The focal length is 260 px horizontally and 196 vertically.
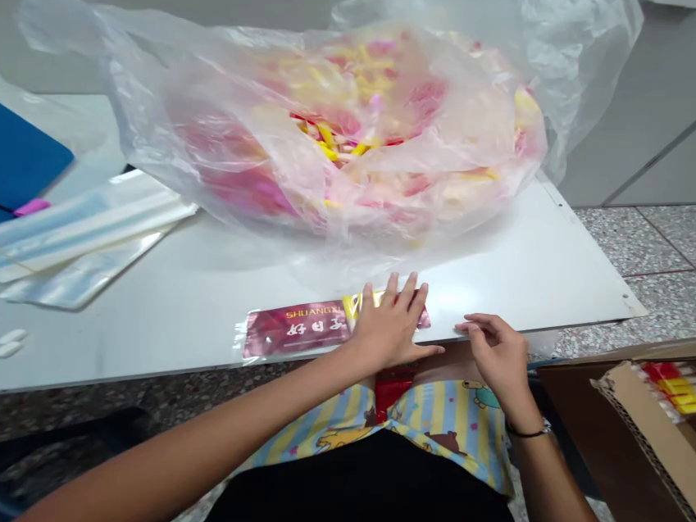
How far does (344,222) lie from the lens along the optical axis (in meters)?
0.330

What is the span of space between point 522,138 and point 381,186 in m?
0.228

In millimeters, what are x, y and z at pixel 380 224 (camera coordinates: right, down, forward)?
(44, -65, 349)

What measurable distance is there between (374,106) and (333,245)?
13.71 inches

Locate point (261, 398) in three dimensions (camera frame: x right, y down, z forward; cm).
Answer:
(-7.0, 15.5, 24.1)

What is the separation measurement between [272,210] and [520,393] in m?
0.425

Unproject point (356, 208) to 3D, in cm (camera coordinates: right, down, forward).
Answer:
(1.2, -8.4, 33.0)

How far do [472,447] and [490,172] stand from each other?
1.613 feet

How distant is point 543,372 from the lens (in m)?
0.428

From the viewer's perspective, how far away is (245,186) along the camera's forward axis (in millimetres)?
377

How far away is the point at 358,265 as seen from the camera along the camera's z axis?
0.353 metres

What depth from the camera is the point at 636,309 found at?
0.284m

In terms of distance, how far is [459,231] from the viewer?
350 millimetres

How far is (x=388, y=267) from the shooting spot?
371 mm

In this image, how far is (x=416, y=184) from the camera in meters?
0.362

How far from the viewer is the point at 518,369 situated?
8.94 inches

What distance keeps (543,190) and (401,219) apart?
1.248 feet
